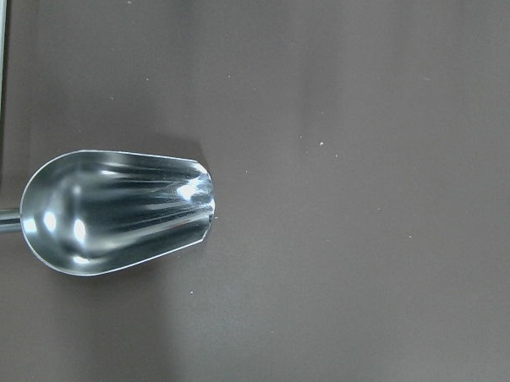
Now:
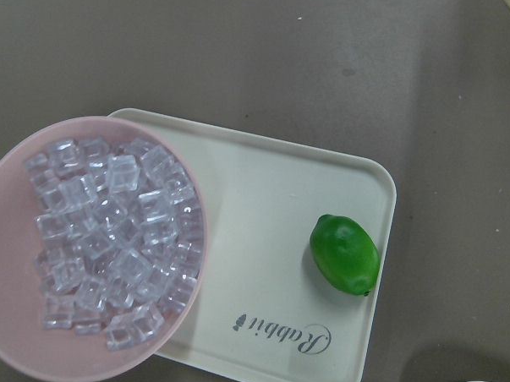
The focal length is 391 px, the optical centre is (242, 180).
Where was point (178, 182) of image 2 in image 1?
out of view
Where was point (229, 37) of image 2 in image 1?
out of view
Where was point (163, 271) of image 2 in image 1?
out of view
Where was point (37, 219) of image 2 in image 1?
out of view
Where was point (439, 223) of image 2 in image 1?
[67, 1]
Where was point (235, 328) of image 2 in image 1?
out of view
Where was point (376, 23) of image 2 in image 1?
out of view
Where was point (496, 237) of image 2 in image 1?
[128, 10]
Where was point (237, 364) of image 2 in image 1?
out of view
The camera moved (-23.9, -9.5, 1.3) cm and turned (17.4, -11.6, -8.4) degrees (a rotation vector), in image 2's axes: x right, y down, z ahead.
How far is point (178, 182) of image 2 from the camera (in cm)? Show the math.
Same point in image 1: out of view, so can't triangulate
Depth ≈ 30.7 cm
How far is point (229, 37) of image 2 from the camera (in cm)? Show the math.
Same point in image 1: out of view, so can't triangulate
Depth ≈ 42.8 cm
